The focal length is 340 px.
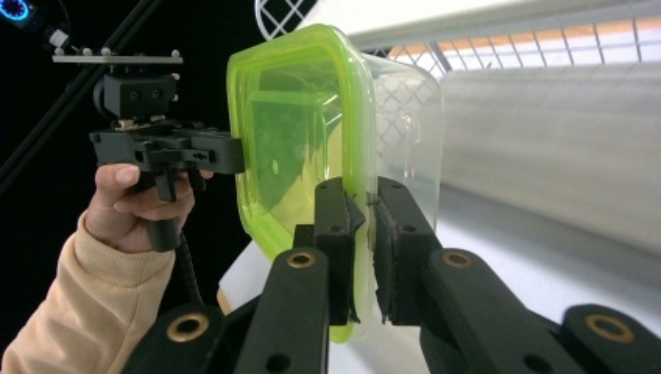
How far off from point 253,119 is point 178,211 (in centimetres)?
12.4

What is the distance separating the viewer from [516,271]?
273 millimetres

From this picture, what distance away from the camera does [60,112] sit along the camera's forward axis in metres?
0.958

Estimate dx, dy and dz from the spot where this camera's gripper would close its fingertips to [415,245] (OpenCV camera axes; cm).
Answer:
(1.0, 0.6, -3.8)

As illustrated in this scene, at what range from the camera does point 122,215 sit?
296 millimetres

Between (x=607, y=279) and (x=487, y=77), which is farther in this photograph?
(x=487, y=77)

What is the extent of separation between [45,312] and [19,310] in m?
1.044

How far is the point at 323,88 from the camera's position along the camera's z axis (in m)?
0.177

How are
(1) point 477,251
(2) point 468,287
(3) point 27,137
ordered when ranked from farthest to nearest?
(3) point 27,137 → (1) point 477,251 → (2) point 468,287

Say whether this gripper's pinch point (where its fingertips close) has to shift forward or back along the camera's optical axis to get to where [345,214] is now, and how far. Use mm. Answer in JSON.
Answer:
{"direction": "back", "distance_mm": 28}

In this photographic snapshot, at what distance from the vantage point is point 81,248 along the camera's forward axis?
318 mm

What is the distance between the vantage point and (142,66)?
273 millimetres

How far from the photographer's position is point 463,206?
337 mm

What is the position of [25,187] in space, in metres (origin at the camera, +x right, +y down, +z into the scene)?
(-0.881, 0.003, 0.974)

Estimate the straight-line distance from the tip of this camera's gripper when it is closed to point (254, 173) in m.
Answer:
0.139

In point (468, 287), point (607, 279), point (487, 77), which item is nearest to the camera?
point (468, 287)

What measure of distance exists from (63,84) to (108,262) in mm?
897

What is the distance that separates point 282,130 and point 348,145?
11.3 centimetres

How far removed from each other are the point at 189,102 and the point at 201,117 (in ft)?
0.206

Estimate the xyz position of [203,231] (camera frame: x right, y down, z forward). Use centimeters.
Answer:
(-49.1, 17.4, 131.4)

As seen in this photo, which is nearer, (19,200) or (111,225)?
(111,225)

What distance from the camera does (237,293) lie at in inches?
21.20

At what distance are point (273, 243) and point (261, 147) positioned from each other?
0.211 ft

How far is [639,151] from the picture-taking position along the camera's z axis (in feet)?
0.826

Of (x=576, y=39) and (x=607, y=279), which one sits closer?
(x=607, y=279)

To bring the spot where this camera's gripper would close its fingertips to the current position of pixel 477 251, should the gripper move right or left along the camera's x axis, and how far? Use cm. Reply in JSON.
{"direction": "right", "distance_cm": 12.4}

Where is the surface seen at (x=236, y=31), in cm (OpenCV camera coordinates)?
(-31.0, -51.2, 111.6)
